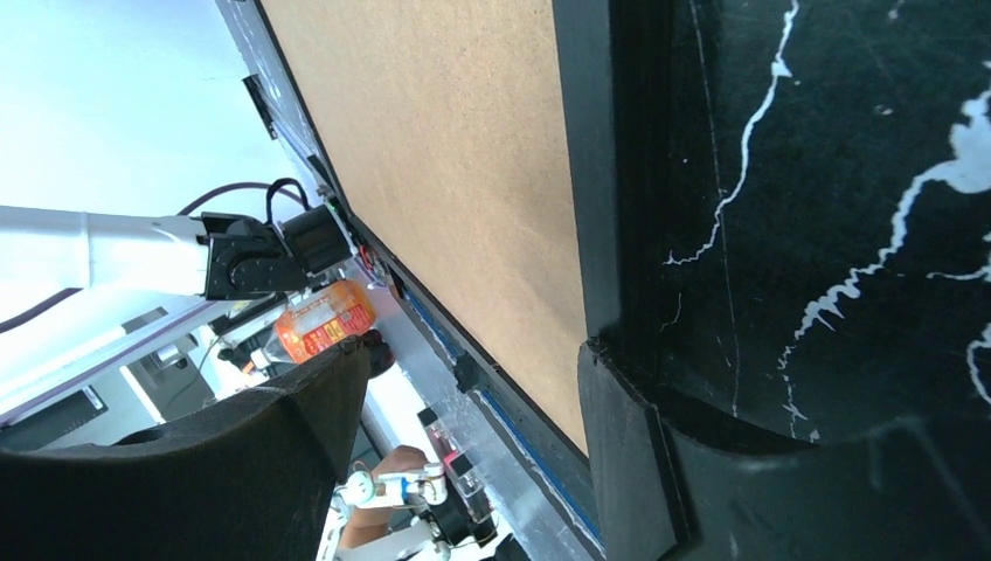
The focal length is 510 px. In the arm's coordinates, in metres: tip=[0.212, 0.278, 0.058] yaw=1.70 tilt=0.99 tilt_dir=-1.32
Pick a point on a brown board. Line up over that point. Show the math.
Brown board: at (428, 78)
Going straight down, the gripper lands at: (567, 287)
Error right in the image: about -0.079 m
Error up in the image: about 0.030 m
Image right, in the arm's axes = (cos(yaw), sin(yaw)) = (cos(1.70), sin(1.70)) = (-0.129, 0.992)
Image up, in the arm's axes = (-sin(yaw), cos(yaw)) = (-0.992, -0.129)
Move = error right * image right + error up * image up = -0.079 * (-0.129, 0.992) + 0.030 * (-0.992, -0.129) = (-0.020, -0.082) m
Target = tip + move = (0.212, 0.278) + (-0.020, -0.082) = (0.192, 0.196) m
Length of the move = sqrt((-0.020)^2 + (-0.082)^2) = 0.084 m
Lined up to begin with (within 0.02 m)? 0.084 >= 0.02, so no
